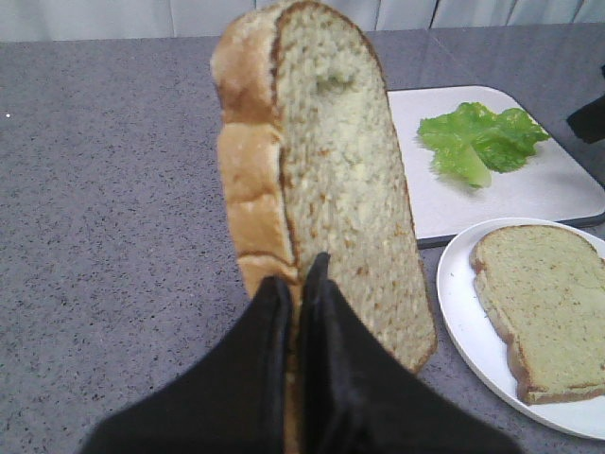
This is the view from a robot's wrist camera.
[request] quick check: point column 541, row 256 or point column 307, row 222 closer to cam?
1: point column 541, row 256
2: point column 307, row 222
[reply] 2: point column 307, row 222
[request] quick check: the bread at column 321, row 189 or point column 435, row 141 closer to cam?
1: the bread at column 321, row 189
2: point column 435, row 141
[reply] 1: the bread at column 321, row 189
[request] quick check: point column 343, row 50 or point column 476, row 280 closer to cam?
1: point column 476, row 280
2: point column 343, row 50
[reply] 2: point column 343, row 50
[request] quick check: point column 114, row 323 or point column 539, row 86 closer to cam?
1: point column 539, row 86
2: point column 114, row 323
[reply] 2: point column 114, row 323
